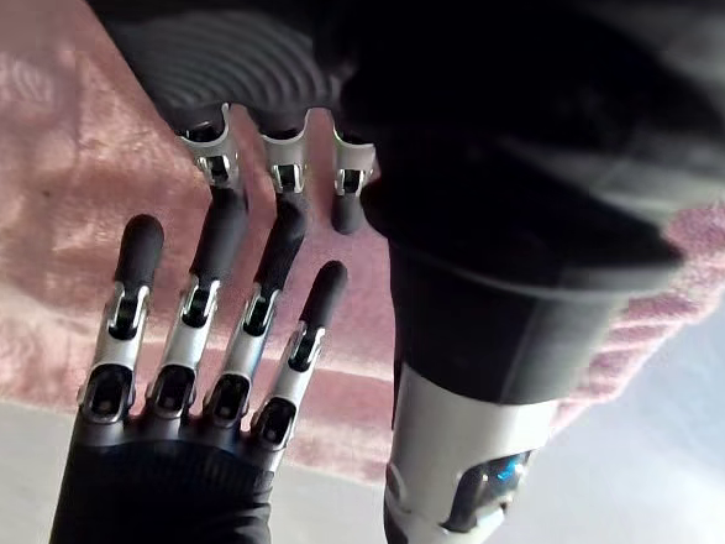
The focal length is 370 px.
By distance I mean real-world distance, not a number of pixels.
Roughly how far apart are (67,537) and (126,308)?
70 mm

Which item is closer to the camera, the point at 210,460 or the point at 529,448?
the point at 529,448

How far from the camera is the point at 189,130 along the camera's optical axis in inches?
4.54

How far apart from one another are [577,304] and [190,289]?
13.1 cm

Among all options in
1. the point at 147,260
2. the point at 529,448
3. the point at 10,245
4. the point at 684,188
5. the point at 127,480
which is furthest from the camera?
the point at 10,245

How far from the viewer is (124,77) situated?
155 millimetres

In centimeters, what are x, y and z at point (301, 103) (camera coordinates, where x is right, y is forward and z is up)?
(-1.3, 8.3, 3.7)

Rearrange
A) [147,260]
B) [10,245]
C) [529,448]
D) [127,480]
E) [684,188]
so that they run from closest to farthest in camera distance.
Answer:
[684,188] → [529,448] → [127,480] → [147,260] → [10,245]

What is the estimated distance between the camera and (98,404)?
0.118 meters

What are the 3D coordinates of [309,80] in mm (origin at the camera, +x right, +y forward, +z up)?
(-11, 76, 39)

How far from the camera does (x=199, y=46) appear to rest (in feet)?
0.259

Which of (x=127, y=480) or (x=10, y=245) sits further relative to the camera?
(x=10, y=245)

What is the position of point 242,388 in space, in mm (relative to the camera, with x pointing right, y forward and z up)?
(-45, 140, -44)

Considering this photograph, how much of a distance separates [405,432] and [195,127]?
0.106m

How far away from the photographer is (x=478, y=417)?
78 mm

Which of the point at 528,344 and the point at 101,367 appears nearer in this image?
the point at 528,344

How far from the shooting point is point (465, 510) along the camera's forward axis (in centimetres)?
8.7

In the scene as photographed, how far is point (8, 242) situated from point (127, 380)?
0.435 feet

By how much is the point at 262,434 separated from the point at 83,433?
0.181ft

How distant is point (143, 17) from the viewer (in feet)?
0.246

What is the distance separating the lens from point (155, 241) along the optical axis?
0.457 ft

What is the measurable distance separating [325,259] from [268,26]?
0.111 metres

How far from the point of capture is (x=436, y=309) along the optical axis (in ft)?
0.237
